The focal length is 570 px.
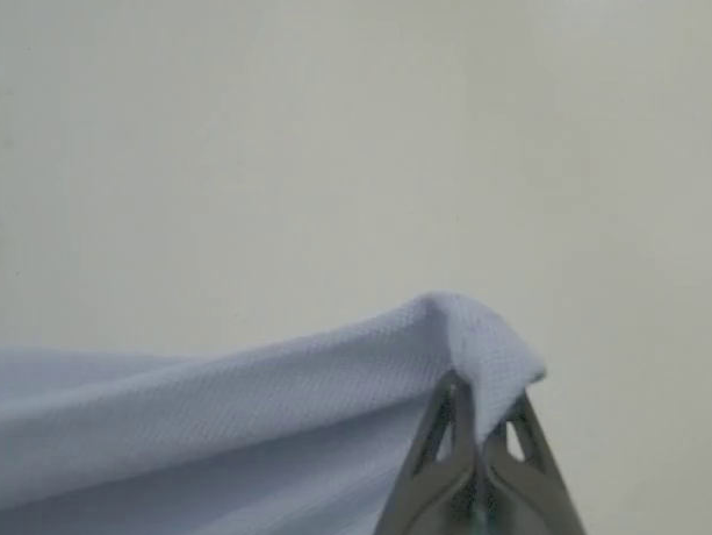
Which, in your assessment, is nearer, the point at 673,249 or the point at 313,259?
the point at 673,249

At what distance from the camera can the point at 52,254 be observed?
18.92 inches

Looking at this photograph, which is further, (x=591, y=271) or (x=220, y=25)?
(x=220, y=25)

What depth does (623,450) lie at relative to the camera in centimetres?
38.6

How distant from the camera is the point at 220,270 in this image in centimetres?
46.8

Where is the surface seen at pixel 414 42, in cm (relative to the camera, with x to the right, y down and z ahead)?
(4.7, -17.0, 46.7)

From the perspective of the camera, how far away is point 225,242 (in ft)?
1.550

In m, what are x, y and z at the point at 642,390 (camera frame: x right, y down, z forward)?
(0.209, 0.087, 0.383)

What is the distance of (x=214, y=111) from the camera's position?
48.7 cm

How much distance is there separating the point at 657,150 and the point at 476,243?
0.151 m

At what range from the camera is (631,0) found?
1.385 feet

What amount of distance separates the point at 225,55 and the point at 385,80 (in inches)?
4.71

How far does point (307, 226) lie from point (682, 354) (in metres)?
0.299

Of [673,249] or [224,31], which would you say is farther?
[224,31]

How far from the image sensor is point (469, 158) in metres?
0.446

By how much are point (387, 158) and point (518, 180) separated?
102 mm

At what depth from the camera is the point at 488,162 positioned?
1.450 feet

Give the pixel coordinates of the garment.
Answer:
(94, 444)
